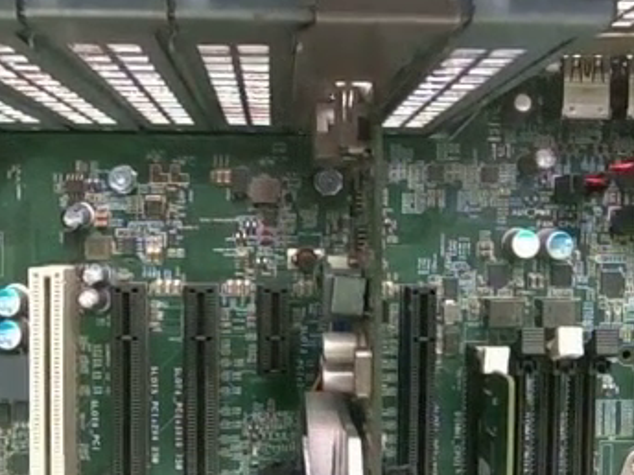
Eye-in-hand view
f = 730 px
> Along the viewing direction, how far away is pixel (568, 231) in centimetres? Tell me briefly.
About 21.2 centimeters.
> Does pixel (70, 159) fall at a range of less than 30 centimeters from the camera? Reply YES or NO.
YES
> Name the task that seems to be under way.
Working on the inside of a computer.
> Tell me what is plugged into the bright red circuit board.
The circuit board is green, not red.
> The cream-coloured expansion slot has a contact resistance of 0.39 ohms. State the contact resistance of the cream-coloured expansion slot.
The contact resistance of the cream-coloured expansion slot is 0.39 ohms.
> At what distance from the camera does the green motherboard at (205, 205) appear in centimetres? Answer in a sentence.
The camera is 20.6 centimeters from the green motherboard at (205, 205).
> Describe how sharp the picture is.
The picture is somewhat soft and grainy, so fine print on the board is hard to read.
